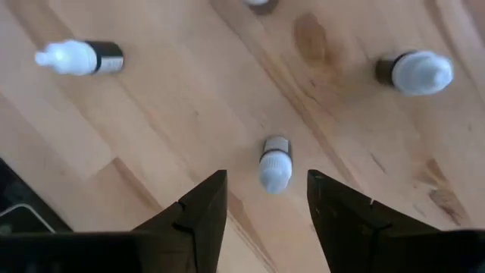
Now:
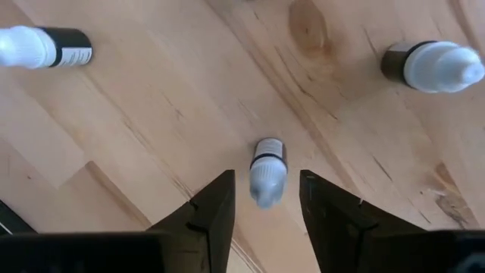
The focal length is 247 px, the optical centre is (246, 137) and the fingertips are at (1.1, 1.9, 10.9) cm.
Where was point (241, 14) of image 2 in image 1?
[252, 28]
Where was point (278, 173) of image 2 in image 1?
[284, 164]
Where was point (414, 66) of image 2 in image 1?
[399, 72]
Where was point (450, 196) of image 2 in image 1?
[442, 190]
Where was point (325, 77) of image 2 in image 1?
[325, 83]
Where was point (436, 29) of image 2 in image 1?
[421, 41]
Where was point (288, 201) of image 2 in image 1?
[294, 194]
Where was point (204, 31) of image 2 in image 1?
[219, 42]
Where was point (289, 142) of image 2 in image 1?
[294, 140]
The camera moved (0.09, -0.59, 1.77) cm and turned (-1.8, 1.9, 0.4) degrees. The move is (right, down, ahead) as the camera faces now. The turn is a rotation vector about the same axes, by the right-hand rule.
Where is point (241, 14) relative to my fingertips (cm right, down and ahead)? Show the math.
Match in image 1: (252, 28)
Lens distortion: small
Without the rotation = (252, 28) rotated by (1.8, -1.9, -0.4) degrees = (243, 19)
Disparity in y = 19 - 14 = 5 px, too small to triangulate
Estimated depth ~ 11.8 cm
Right of the camera = (x - centre x) * depth / focal length = (241 - 246) * 11.8 / 247 = -0.2 cm
Down from the camera = (y - centre y) * depth / focal length = (14 - 137) * 11.8 / 247 = -5.9 cm
Offset = (right, down, depth) - fingertips = (-0.2, -5.9, 11.8) - (1.1, 1.9, 10.9) = (-1.3, -7.8, 0.9) cm
Between the fingers? no
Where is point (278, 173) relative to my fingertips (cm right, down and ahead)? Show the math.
Match in image 1: (284, 164)
Lens distortion: small
Without the rotation = (284, 164) rotated by (1.8, -1.9, -0.4) degrees = (276, 156)
Disparity in y = 156 - 173 = -17 px
Pixels from centre = 156 - 137 = 19 px
Depth = (focal length * move down - pixels from centre * move ahead) / disparity = (247 * (-0.59) - 19 * 1.77) / (-17) = (-145.73 - 33.63) / (-17) = -179.36 / (-17) = 10.6 cm
Right of the camera = (x - centre x) * depth / focal length = (278 - 246) * 10.6 / 247 = 1.4 cm
Down from the camera = (y - centre y) * depth / focal length = (173 - 137) * 10.6 / 247 = 1.5 cm
Offset = (right, down, depth) - fingertips = (1.4, 1.5, 10.6) - (1.1, 1.9, 10.9) = (0.3, -0.4, -0.3) cm
Between the fingers? yes
